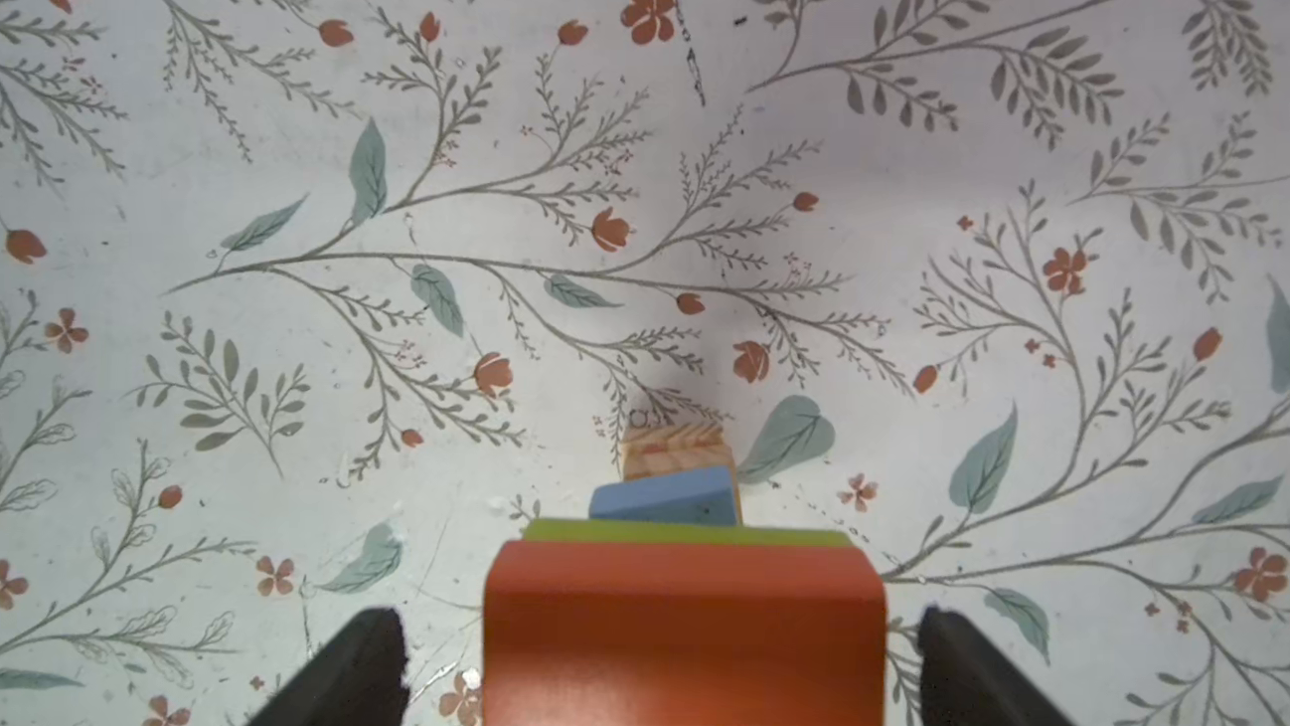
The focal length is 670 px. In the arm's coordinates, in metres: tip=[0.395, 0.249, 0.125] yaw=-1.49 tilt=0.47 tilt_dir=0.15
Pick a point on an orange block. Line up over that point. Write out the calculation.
Orange block: pixel (679, 665)
Where the gripper would land: (655, 640)
Error right in the image ≈ 0.004 m
Error up in the image ≈ -0.004 m
Image right, in the arm's axes = (cos(yaw), sin(yaw)) = (cos(-1.49), sin(-1.49)) = (0.081, -0.997)
Image up, in the arm's axes = (-sin(yaw), cos(yaw)) = (0.997, 0.081)
Move = error right * image right + error up * image up = 0.004 * (0.081, -0.997) + (-0.004) * (0.997, 0.081) = (-0.004, -0.004) m
Goal = tip + move = (0.395, 0.249) + (-0.004, -0.004) = (0.391, 0.245) m
Length of the move = sqrt((-0.004)^2 + (-0.004)^2) = 0.006 m
Lined up already (within 0.02 m)? 0.006 < 0.02, so yes
